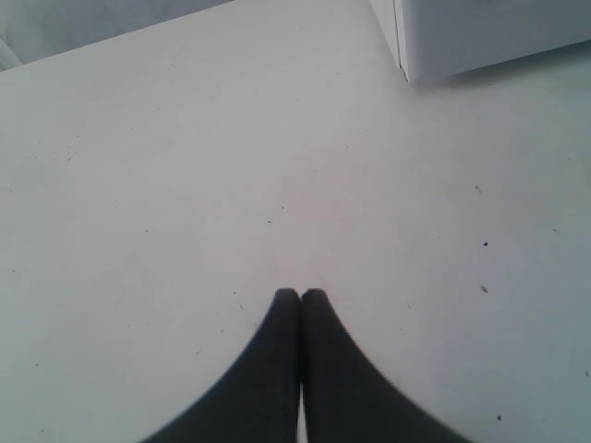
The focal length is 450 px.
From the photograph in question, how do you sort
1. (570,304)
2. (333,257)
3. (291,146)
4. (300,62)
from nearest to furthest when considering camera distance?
(570,304) < (333,257) < (291,146) < (300,62)

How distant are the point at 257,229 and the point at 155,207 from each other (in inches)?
4.24

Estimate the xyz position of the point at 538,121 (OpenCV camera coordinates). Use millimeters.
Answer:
(195, -63, 365)

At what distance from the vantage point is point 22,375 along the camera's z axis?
30.2 centimetres

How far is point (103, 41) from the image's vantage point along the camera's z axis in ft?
2.26

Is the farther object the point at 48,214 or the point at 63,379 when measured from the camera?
the point at 48,214

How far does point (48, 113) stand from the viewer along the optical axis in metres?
0.58

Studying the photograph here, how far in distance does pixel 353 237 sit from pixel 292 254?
4.5 cm

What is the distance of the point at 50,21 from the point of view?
0.78 m

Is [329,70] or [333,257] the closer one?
[333,257]

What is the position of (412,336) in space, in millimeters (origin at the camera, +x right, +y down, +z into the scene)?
(66, 75, 254)

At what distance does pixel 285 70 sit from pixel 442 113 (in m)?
0.19

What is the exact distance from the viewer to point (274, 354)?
0.08 meters

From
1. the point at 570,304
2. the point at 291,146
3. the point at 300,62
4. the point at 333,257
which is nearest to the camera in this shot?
the point at 570,304

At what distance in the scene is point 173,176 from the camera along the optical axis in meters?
0.43

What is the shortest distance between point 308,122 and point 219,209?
0.417ft

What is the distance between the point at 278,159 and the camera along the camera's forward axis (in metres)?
0.41

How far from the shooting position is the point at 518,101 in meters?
0.39

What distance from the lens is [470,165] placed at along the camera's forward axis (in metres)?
0.35

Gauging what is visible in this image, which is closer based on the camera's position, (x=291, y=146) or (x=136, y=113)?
(x=291, y=146)

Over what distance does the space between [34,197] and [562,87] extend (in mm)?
499

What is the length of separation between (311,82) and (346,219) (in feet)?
0.67

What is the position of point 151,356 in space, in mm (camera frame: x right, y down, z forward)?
(-88, 97, 285)
